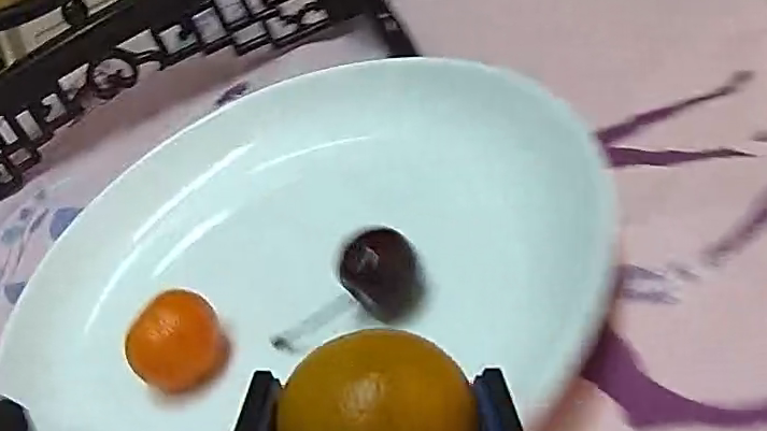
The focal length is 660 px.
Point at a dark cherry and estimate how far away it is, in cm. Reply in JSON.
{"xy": [377, 264], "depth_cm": 21.9}
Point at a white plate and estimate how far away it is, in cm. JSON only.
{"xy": [454, 154], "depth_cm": 28.1}
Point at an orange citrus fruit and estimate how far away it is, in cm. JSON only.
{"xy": [377, 411], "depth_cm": 10.2}
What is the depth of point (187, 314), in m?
0.226
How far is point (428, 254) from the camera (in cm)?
25.3
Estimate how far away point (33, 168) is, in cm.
46.0
